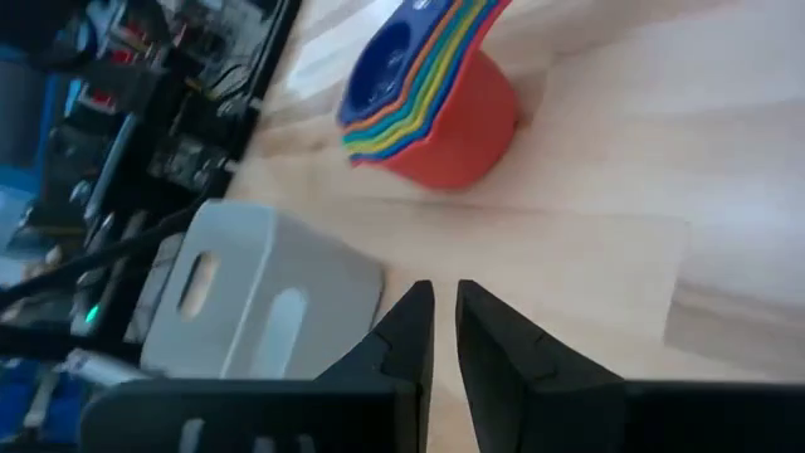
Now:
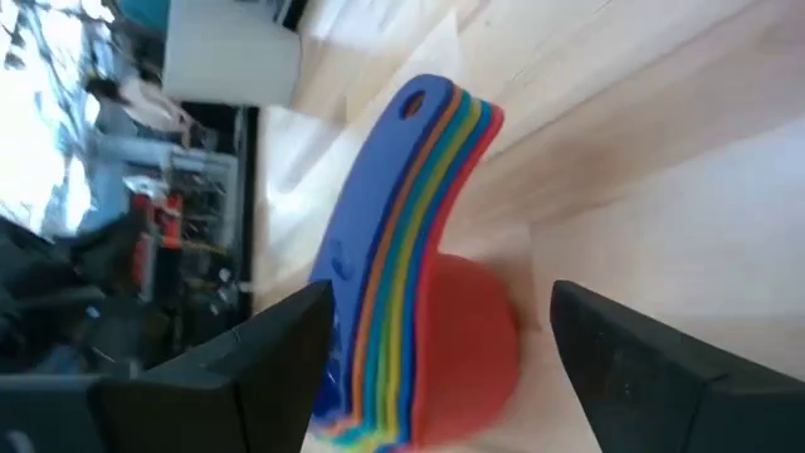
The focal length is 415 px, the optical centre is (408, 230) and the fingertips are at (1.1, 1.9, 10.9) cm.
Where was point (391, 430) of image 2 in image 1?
[418, 120]
